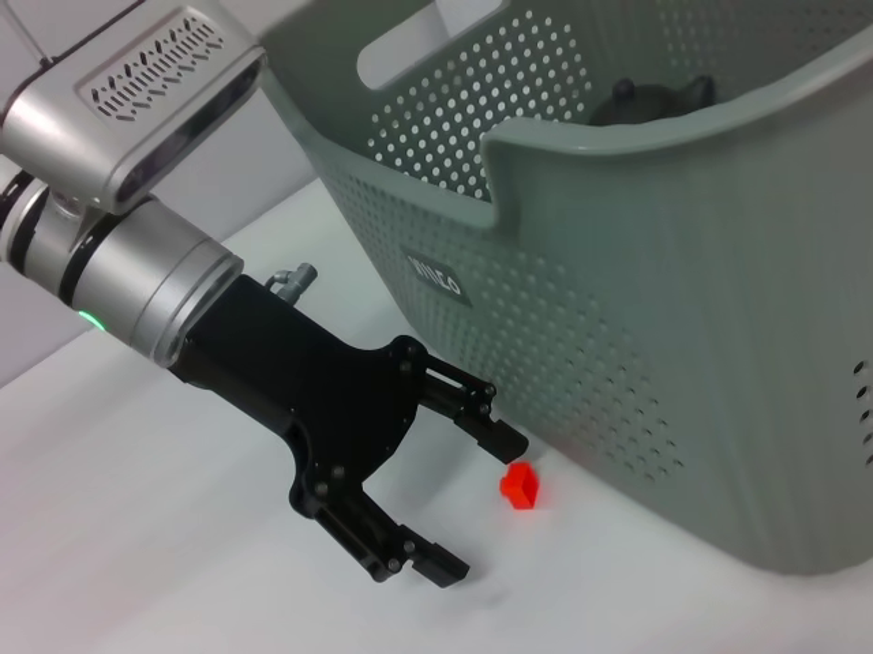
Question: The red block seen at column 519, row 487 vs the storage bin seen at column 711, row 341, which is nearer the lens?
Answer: It's the storage bin.

